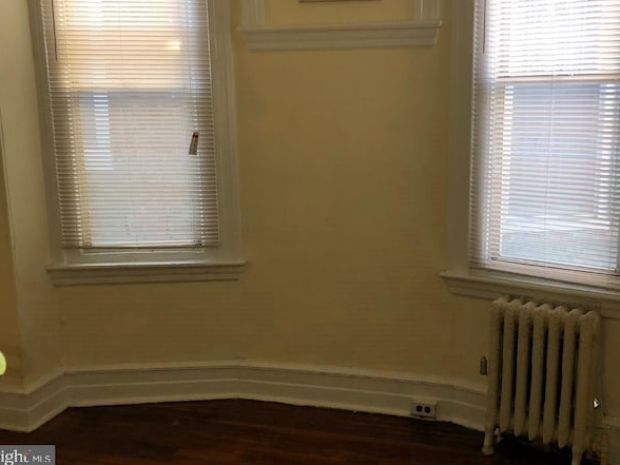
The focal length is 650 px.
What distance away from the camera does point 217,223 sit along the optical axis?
313 centimetres

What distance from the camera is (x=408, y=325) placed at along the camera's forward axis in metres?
3.05

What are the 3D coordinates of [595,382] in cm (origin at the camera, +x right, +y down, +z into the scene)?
(113, 59, 258)

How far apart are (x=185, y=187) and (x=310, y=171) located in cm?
60

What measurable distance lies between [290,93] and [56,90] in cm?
109

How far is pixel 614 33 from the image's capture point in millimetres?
2406

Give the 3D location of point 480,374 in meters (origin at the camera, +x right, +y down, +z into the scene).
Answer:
(0.77, 0.65, 2.95)

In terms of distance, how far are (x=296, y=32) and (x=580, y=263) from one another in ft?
5.09

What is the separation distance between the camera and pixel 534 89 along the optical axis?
2605 mm

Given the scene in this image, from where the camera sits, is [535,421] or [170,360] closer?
[535,421]

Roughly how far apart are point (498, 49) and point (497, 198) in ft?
2.03

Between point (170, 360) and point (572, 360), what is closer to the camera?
point (572, 360)

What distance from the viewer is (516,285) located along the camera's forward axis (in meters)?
2.75

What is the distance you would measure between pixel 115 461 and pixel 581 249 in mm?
2108

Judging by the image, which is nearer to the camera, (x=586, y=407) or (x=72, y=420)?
(x=586, y=407)

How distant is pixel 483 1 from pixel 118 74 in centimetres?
164

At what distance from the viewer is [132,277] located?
125 inches

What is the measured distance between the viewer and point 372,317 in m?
3.09

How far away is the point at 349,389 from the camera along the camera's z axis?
3.16 meters

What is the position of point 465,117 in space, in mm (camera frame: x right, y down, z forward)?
(662, -489, 2772)

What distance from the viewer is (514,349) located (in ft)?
8.87
